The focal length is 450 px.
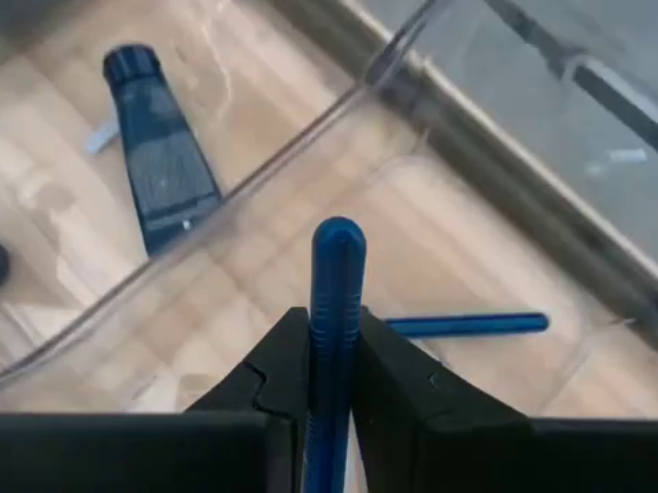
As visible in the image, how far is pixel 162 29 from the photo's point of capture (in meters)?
0.26

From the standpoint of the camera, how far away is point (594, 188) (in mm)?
250

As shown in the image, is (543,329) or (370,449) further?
(543,329)

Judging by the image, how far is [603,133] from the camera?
271mm

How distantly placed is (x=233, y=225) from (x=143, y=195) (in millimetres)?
48

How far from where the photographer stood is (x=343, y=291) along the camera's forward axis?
87mm

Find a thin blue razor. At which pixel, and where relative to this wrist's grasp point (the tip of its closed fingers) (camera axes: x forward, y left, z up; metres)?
(336, 329), offset (-0.021, 0.000, 0.003)

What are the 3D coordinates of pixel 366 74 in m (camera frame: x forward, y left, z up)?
(0.256, -0.021, 0.098)

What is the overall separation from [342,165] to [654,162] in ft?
0.60

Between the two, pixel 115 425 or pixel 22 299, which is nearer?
pixel 115 425

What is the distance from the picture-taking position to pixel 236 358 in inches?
8.47

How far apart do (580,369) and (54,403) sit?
262mm

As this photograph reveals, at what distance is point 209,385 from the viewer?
0.691ft

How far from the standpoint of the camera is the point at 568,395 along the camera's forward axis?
232mm

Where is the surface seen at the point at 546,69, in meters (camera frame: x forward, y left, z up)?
(0.278, -0.130, 0.107)

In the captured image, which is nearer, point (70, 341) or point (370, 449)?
point (370, 449)

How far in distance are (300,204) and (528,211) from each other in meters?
0.12

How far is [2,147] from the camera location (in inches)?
8.89
